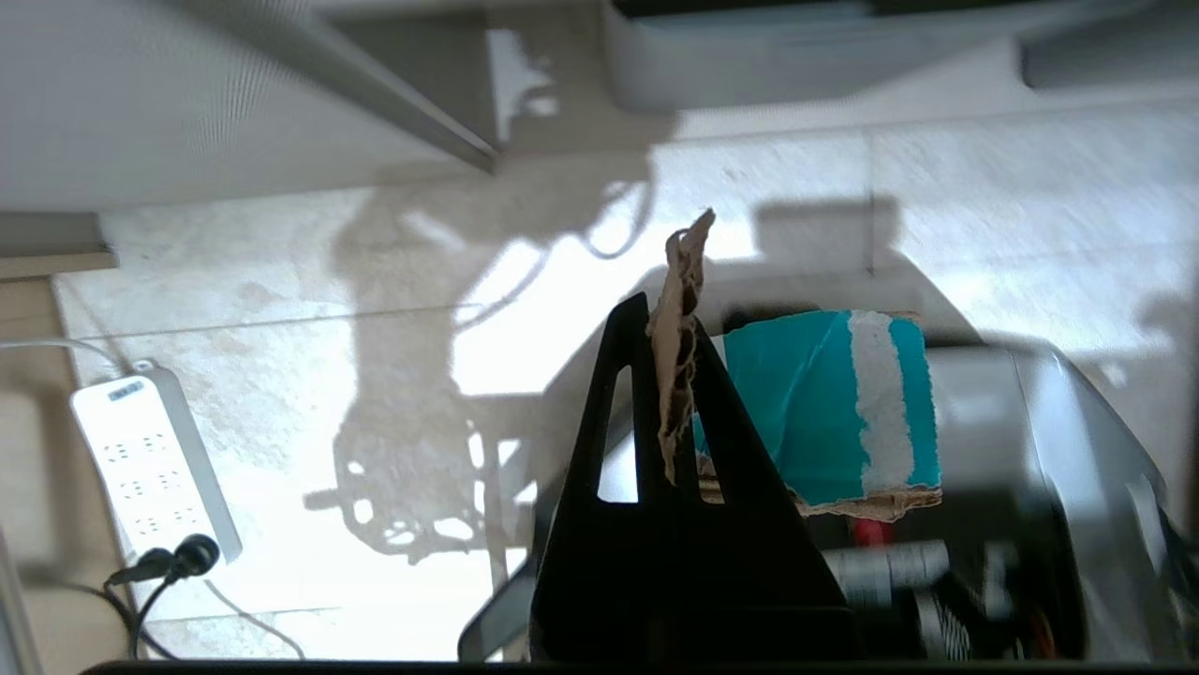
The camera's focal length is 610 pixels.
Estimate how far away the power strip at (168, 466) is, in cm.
65.0
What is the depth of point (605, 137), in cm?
59.8
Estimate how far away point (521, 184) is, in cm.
62.0
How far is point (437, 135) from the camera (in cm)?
44.7
